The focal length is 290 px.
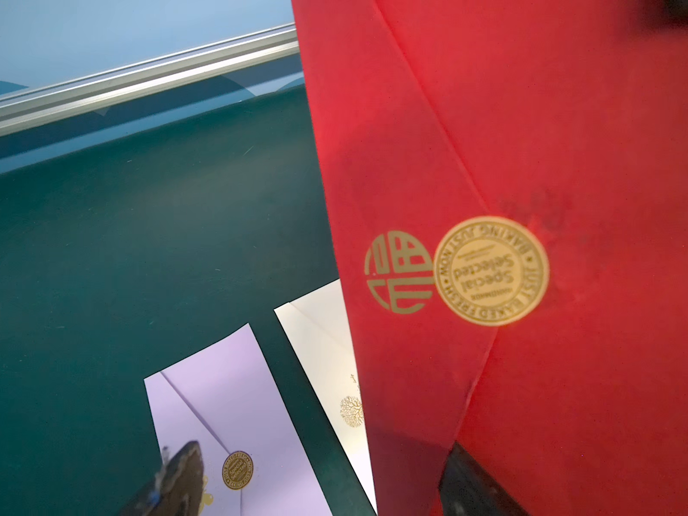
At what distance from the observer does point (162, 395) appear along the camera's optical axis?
24.2 centimetres

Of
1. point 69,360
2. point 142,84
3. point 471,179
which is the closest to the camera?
point 471,179

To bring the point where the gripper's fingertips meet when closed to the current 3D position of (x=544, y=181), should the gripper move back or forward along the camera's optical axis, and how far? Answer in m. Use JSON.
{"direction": "back", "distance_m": 0.030}

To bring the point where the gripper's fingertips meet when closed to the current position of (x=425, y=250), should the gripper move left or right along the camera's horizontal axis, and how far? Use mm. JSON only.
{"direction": "right", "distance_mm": 28}

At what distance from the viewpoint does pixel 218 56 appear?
41.3 centimetres

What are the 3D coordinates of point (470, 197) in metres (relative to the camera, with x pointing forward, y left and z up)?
(0.068, -0.028, 0.012)

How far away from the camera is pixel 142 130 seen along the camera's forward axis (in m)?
0.445

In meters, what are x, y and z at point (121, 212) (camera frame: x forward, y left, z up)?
(0.355, 0.290, 0.055)

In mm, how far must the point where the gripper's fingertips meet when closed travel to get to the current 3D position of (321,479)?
167

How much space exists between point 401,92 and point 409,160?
16 millimetres

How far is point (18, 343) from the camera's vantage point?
0.260 metres

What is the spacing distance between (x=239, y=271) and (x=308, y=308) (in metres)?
0.090

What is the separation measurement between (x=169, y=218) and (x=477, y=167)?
38.1 centimetres

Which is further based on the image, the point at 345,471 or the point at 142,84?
the point at 142,84

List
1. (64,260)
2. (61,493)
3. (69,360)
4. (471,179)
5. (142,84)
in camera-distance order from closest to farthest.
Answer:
(471,179) < (61,493) < (69,360) < (64,260) < (142,84)

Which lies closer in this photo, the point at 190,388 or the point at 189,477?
the point at 189,477

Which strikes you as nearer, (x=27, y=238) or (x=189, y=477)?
(x=189, y=477)

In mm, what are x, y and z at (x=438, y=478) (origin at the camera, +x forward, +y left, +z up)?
(85, -28, -62)

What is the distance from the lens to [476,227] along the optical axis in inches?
2.60

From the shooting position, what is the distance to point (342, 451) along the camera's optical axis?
0.229 metres

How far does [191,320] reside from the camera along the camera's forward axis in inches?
11.10

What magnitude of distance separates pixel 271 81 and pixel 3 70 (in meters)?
0.344

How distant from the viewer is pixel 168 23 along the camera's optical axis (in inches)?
15.71

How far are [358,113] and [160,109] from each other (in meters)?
0.495

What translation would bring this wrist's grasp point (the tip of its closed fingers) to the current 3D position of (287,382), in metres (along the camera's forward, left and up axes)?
(0.165, 0.045, -0.050)

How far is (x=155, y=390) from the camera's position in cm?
24.4

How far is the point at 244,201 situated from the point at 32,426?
29.5 cm
